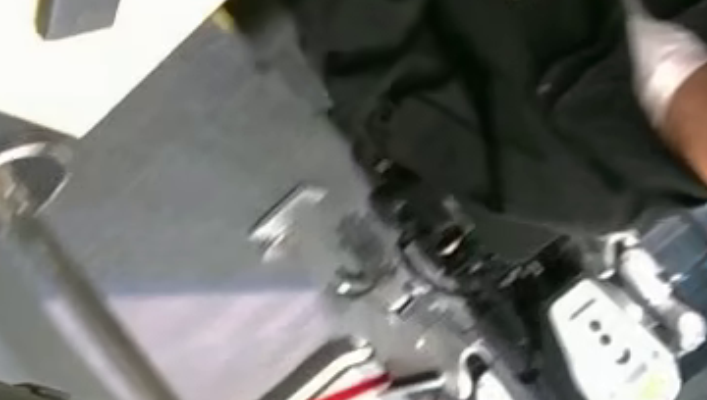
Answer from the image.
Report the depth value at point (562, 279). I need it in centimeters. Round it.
213

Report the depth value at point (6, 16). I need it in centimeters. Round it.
53

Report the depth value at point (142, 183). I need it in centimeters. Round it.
287

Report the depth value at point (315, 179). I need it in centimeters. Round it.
374

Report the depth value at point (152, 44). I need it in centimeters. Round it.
66

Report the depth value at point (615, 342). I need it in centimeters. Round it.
200

